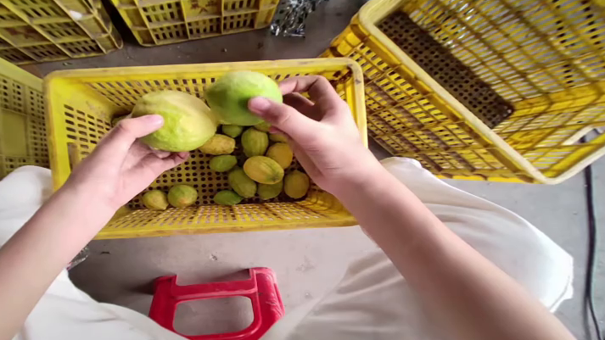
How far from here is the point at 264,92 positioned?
195 mm

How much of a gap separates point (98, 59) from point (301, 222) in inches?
27.36

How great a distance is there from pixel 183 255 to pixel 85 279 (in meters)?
0.29

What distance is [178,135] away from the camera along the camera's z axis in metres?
0.19

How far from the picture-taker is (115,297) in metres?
0.58

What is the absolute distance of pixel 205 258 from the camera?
62.8cm

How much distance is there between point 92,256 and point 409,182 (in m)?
0.74

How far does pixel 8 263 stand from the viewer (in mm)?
140

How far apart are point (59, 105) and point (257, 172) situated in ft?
1.27

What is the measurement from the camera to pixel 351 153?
0.687ft

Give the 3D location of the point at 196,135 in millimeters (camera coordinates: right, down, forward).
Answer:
(-86, -39, 206)

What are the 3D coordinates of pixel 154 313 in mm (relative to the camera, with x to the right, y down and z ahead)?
(-298, 398, 466)

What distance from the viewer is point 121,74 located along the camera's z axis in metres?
0.35

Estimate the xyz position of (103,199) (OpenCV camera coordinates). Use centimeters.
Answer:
(-15.9, 3.1, 17.9)

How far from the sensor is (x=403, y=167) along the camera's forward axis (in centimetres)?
50.8

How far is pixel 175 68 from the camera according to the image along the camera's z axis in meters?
0.38

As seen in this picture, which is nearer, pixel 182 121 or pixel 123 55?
pixel 182 121

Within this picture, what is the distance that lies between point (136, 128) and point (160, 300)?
583 millimetres

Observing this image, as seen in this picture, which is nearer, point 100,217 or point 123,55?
point 100,217

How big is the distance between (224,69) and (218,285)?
58.6cm
